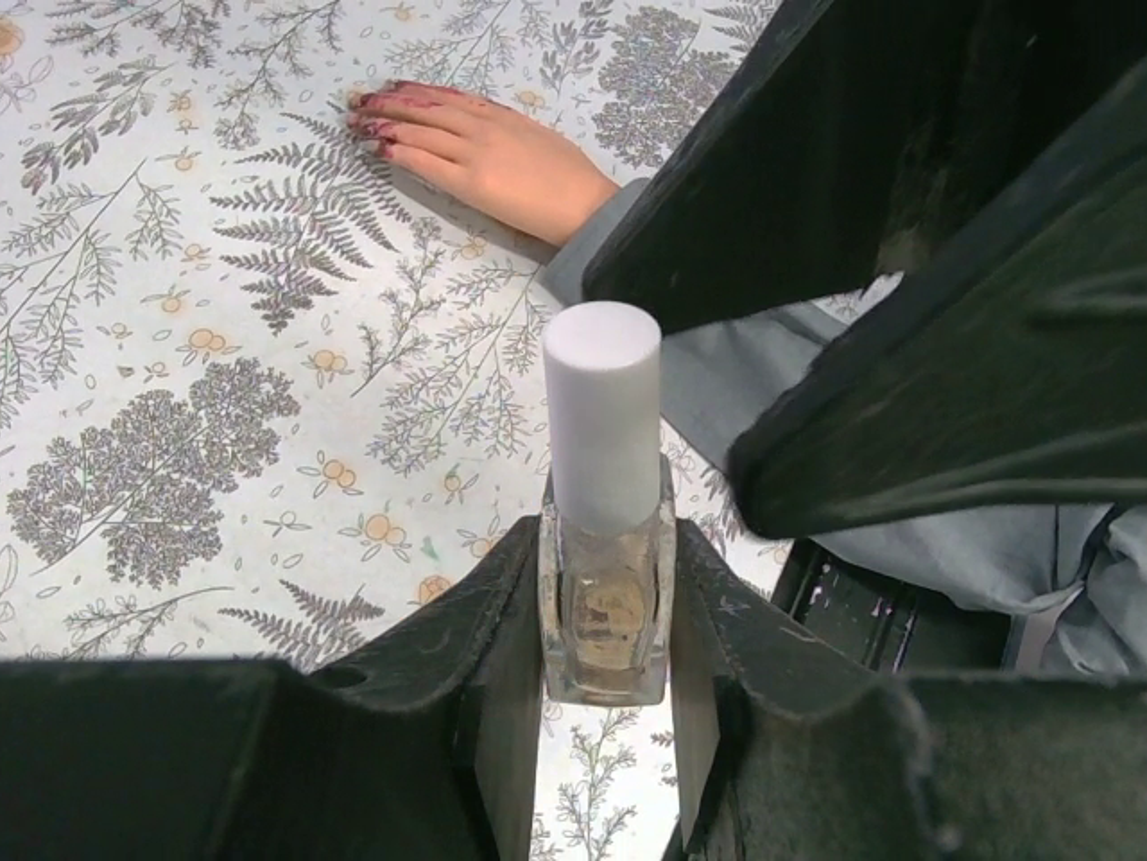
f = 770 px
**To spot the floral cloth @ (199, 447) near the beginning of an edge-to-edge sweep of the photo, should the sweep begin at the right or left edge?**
left

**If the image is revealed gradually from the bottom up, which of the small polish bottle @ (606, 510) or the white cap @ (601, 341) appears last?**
the white cap

